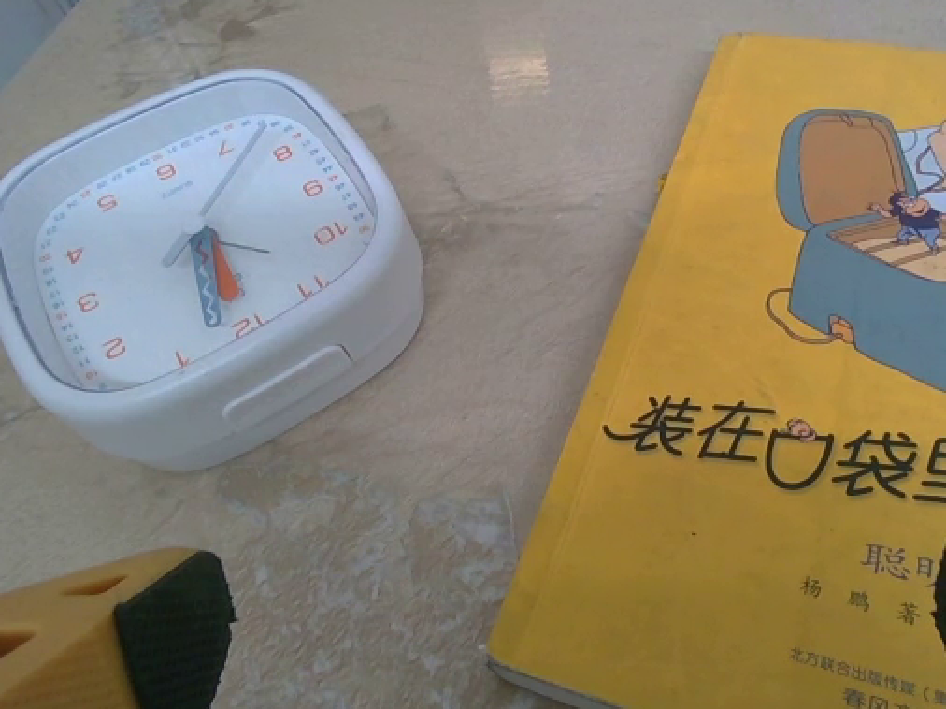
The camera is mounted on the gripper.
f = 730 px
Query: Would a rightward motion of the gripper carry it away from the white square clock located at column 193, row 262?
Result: yes
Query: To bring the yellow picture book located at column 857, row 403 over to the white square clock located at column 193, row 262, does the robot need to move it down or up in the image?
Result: up
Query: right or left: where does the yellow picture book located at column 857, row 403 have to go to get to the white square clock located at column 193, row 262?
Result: left
